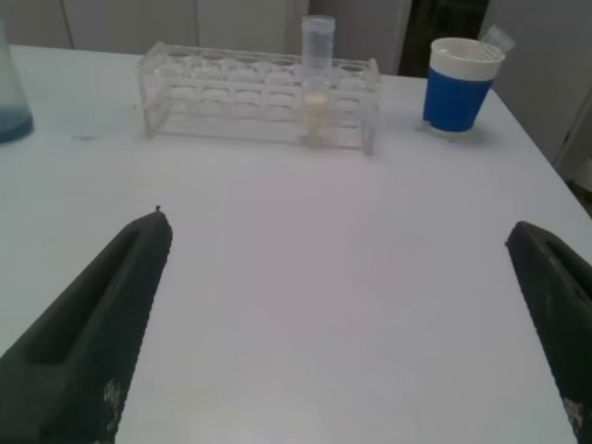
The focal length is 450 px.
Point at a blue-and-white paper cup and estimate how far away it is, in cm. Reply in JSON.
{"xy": [465, 59], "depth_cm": 44.7}
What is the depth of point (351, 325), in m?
0.29
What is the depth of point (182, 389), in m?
0.25
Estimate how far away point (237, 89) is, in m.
0.47
